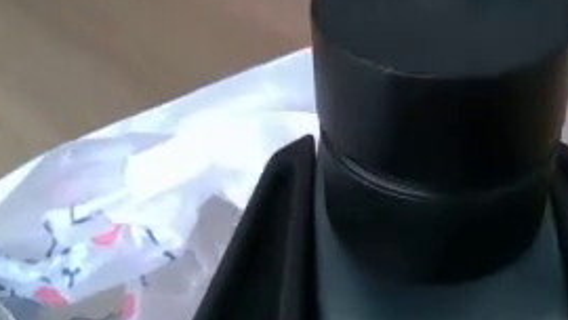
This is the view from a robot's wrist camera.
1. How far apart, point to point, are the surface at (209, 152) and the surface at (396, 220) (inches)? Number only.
6
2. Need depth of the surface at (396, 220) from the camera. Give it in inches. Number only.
3
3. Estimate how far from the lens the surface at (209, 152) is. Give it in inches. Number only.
9
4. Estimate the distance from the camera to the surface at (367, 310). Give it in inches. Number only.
4
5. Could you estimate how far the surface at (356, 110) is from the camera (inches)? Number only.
3
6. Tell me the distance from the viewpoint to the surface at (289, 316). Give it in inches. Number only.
3
